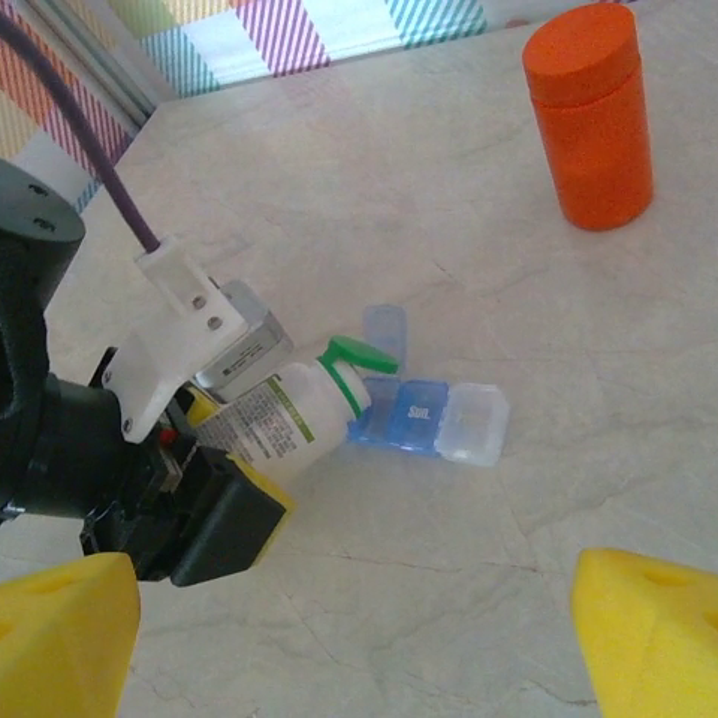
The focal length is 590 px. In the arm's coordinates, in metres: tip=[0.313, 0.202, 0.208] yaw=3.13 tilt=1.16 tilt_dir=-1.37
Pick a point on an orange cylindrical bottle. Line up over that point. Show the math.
Orange cylindrical bottle: pixel (582, 59)
Spot straight below the gripper: (567, 714)
Offset right in the image: about 0.081 m
Offset up in the image: about 0.242 m
Image right, in the arm's axes = (cos(yaw), sin(yaw)) = (cos(3.13), sin(3.13)) = (-1.000, 0.012)
Image up, in the arm's axes = (-sin(yaw), cos(yaw)) = (-0.012, -1.000)
Move = offset right * image right + offset up * image up = 0.081 * (-1.000, 0.012) + 0.242 * (-0.012, -1.000) = (-0.084, -0.241) m
Goal = tip + move = (0.313, 0.202) + (-0.084, -0.241) = (0.229, -0.039) m
Length of the move = sqrt((-0.084)^2 + (-0.241)^2) = 0.255 m
Already lined up (within 0.02 m)? 0.255 >= 0.02, so no
